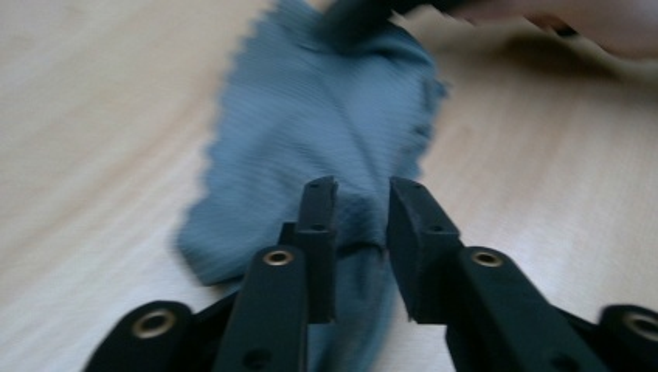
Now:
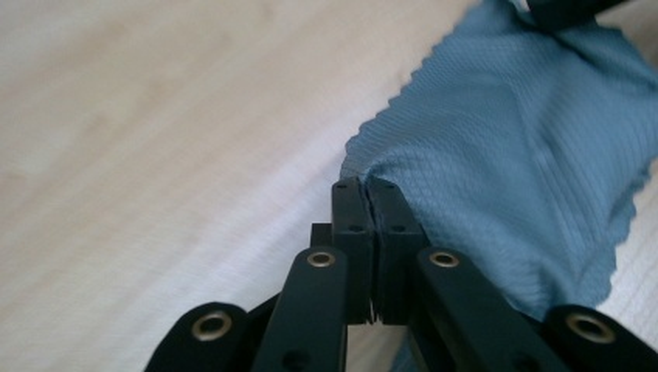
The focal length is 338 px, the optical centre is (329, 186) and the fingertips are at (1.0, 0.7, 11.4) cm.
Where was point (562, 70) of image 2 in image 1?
[363, 66]
